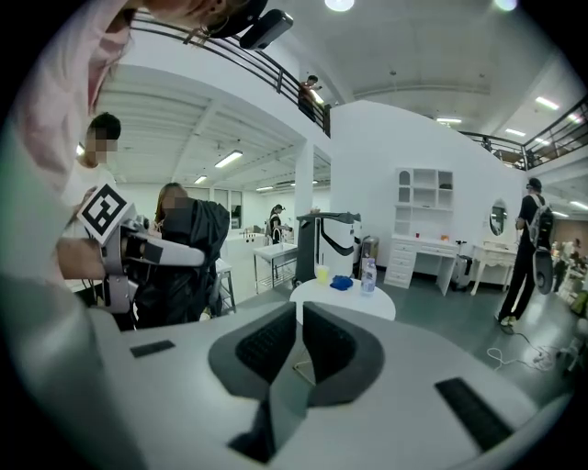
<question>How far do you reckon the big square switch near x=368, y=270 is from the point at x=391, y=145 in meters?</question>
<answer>not in view</answer>
<question>Tell me how far it is between the point at x=401, y=170 and the point at x=259, y=169. Give it in meters.</question>
<answer>4.21</answer>
<question>Locate a yellow cup with one point.</question>
<answer>x=321, y=273</answer>
